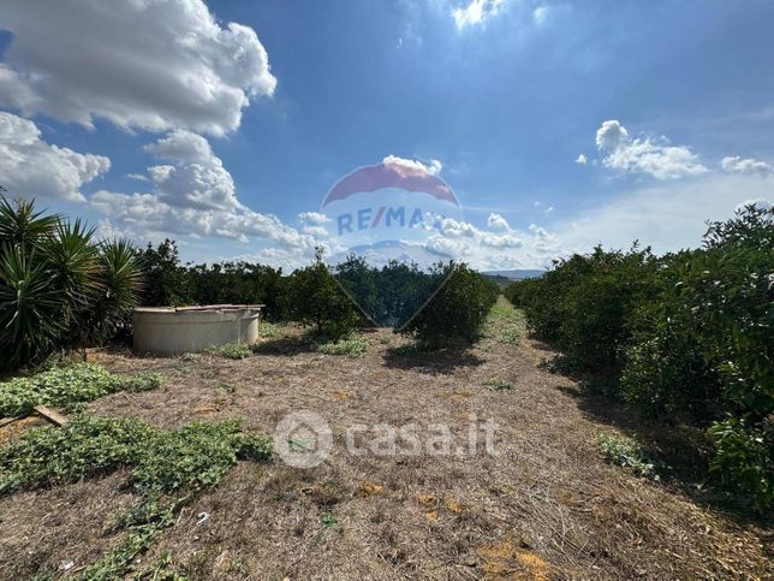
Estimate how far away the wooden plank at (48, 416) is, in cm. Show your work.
Opposite edges: (34, 407), (66, 424)
Actual size: about 39.1 cm
Size in pixels = sqrt((66 - 34)^2 + (424 - 407)^2) = 36 px
Focal length: about 340 px
Depth = focal length * actual size / size in pixels = 340 * 39.1 / 36 = 369.3 cm
